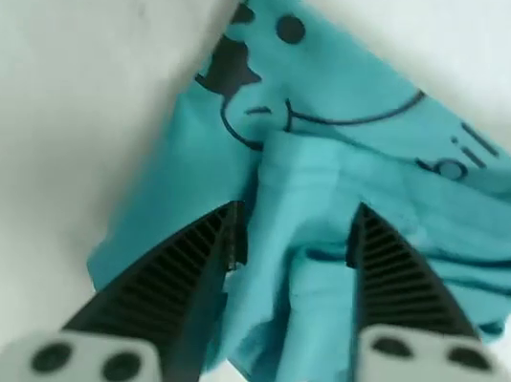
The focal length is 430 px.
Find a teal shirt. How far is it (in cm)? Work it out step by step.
Position in the image: (337, 136)
Opposite edges: (233, 365), (436, 100)
Span in pixels = sqrt((436 - 233)^2 + (365 - 100)^2) = 334 px
True span ≈ 14.2 cm
Depth = focal length * true span / span in pixels = 430 * 14.2 / 334 = 18.3 cm
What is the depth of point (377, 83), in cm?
16.3
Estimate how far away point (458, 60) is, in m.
0.172
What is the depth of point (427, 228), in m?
0.180
